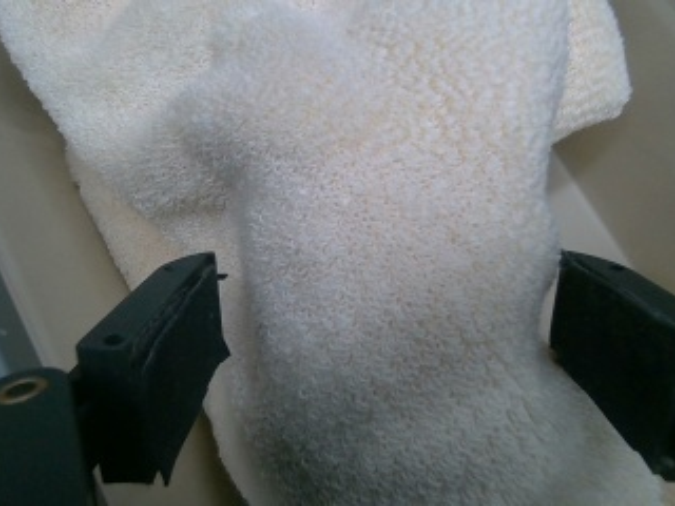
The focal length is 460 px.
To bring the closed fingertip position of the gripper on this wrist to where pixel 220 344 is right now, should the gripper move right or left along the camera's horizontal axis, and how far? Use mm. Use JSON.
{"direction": "left", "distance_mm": 34}

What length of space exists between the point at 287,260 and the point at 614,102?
10.5 cm

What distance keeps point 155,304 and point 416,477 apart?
0.173ft

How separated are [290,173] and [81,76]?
3.15 inches

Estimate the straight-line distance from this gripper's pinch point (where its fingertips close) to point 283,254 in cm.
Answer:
3.4

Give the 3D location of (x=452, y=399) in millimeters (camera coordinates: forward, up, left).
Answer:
(76, -25, -19)

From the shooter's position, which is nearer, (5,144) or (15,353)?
(15,353)

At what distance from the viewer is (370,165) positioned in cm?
8.5

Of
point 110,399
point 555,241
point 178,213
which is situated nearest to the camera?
point 110,399

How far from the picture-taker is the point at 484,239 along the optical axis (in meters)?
0.082

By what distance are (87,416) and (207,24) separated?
4.06 inches

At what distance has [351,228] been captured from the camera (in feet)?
0.271

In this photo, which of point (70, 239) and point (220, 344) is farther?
point (70, 239)

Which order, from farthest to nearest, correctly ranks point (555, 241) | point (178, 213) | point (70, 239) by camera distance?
point (70, 239), point (178, 213), point (555, 241)

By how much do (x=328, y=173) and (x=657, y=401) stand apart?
63mm

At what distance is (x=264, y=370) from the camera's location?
0.095 metres

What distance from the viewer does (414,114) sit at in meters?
0.089

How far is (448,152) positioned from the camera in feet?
0.282

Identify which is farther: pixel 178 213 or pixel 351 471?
pixel 178 213

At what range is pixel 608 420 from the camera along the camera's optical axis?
2.99 inches

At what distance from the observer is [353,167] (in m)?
0.085

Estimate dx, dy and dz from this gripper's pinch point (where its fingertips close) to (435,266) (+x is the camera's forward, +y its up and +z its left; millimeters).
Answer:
(-34, 5, -7)

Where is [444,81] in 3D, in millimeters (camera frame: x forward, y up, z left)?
(92, 35, -22)

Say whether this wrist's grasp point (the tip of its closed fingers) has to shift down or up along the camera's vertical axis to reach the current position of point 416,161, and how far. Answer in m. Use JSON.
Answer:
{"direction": "up", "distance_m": 0.025}

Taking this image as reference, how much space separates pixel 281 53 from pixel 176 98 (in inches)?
1.11

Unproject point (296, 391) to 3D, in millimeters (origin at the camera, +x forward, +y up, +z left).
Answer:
(87, -26, 8)

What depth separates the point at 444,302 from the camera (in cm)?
7.8
